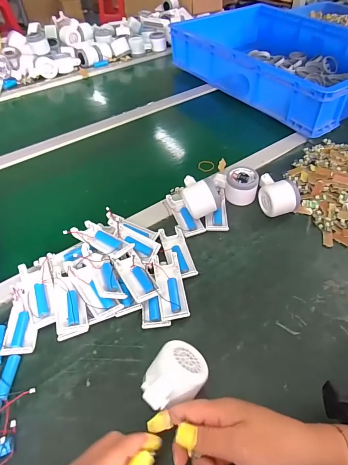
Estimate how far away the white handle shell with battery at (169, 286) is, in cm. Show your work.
Endpoints: (165, 252), (180, 318)
Physical size: about 10.1 cm
Size in pixels = sqrt((180 - 165)^2 + (318 - 252)^2) = 68 px
Focal length: about 310 px
Distance from the camera = focal length * physical size / size in pixels = 310 * 10.1 / 68 = 46.0 cm
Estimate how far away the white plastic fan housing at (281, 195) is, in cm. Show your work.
Endpoints: (268, 173), (268, 217)
Physical size: about 8.0 cm
Size in pixels = 217 - 173 = 44 px
Distance from the camera = focal length * physical size / size in pixels = 310 * 8.0 / 44 = 56.4 cm
